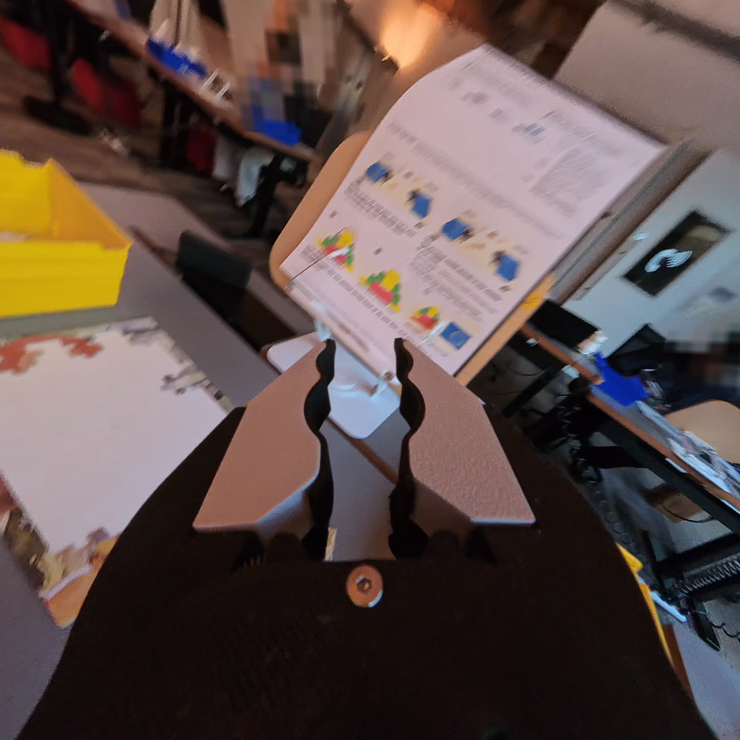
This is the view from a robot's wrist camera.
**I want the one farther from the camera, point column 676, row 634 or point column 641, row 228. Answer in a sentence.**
Seen from the camera, of point column 676, row 634 and point column 641, row 228 the further one is point column 641, row 228.

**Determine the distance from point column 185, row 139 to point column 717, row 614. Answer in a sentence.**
The Euclidean distance from point column 185, row 139 to point column 717, row 614 measures 5.00 meters.

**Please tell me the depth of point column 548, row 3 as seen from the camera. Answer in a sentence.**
The scene depth at point column 548, row 3 is 4.38 meters.

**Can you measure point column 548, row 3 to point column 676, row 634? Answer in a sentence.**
Measured point to point, point column 548, row 3 and point column 676, row 634 are 7.11 meters apart.

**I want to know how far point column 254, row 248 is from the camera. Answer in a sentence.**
The depth of point column 254, row 248 is 2.40 meters.

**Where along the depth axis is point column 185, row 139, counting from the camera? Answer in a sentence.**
Point column 185, row 139 sits 2.62 meters from the camera.

